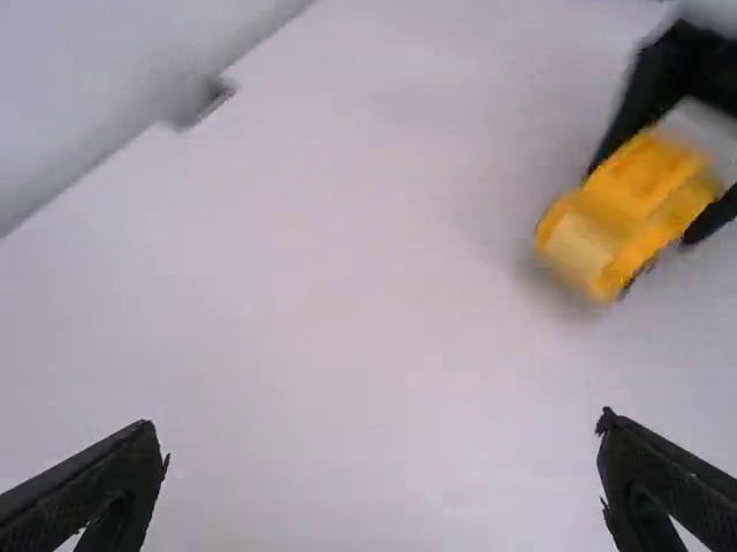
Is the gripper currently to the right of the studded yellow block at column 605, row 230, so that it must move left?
no
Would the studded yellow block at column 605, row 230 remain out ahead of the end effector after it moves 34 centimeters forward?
no
